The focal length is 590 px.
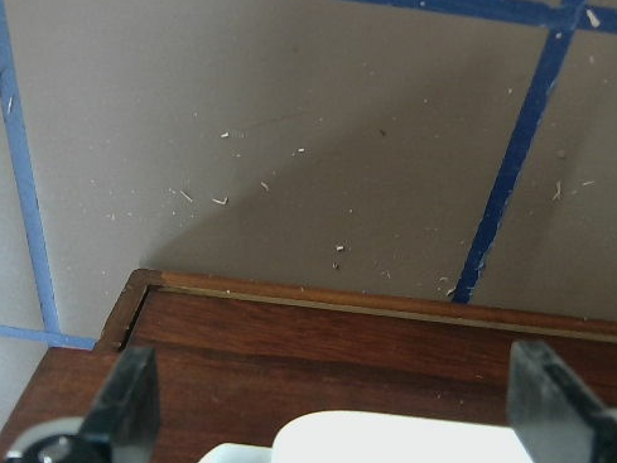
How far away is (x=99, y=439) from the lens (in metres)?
0.108

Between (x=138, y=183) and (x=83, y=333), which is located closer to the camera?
(x=138, y=183)

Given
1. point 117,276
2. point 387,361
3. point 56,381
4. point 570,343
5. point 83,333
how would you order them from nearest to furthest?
point 56,381 → point 387,361 → point 570,343 → point 117,276 → point 83,333

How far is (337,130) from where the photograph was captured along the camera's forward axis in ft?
0.893

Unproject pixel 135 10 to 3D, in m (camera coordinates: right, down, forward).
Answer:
(-0.074, -0.094, 0.246)

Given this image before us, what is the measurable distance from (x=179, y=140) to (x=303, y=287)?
4.18 inches

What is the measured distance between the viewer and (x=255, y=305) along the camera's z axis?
316 millimetres

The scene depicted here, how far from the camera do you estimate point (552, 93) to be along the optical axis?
0.834 ft

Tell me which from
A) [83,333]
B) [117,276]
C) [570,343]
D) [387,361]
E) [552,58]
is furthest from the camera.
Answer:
[83,333]

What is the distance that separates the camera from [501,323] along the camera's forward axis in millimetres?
319

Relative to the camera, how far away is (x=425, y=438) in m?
0.197

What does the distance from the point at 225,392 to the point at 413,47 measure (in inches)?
6.81

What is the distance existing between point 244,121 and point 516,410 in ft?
0.591

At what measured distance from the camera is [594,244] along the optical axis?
0.299 meters

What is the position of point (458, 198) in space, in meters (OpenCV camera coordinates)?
(0.073, -0.016, 0.289)

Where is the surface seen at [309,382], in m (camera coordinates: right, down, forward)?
(0.000, 0.070, 0.278)

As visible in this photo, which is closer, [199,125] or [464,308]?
[199,125]

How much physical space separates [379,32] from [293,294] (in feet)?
0.479

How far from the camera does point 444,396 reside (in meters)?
0.279

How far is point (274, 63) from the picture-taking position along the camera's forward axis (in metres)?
0.255

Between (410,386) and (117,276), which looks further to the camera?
(117,276)

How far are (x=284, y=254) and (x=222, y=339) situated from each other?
0.057 m

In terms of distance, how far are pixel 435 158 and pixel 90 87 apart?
164mm
